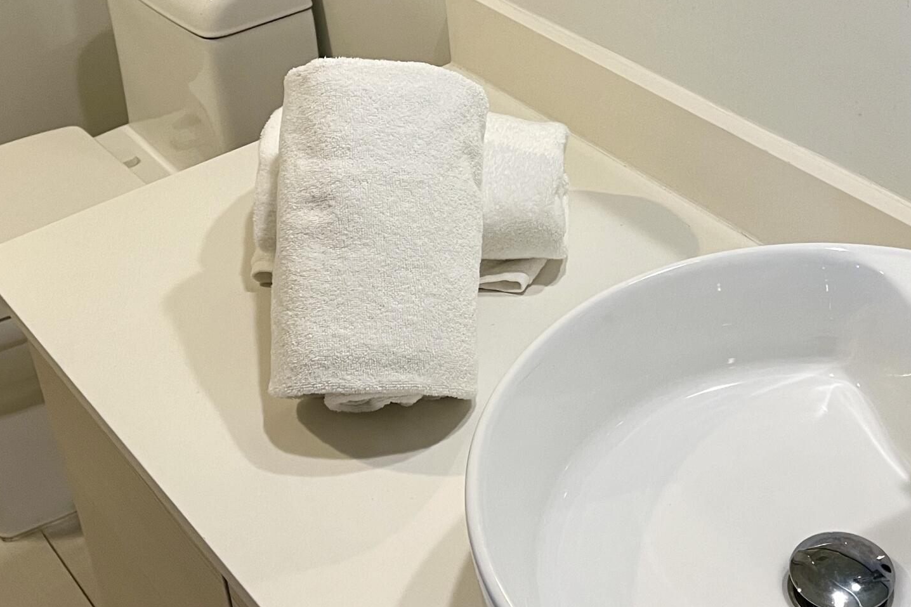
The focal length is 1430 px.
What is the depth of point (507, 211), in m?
1.263
